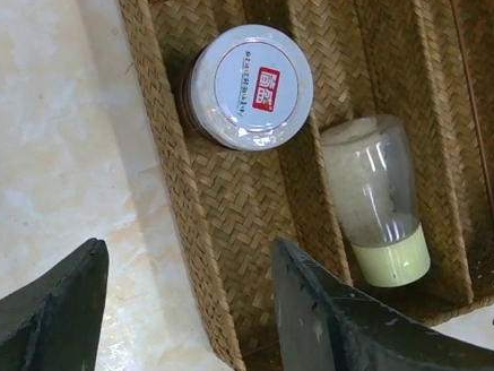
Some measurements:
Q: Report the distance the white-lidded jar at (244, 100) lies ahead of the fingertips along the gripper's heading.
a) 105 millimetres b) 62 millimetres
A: a
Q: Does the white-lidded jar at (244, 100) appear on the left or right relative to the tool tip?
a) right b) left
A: a
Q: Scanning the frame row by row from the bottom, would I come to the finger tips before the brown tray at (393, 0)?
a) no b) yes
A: b
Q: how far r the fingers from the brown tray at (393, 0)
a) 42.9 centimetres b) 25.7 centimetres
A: b
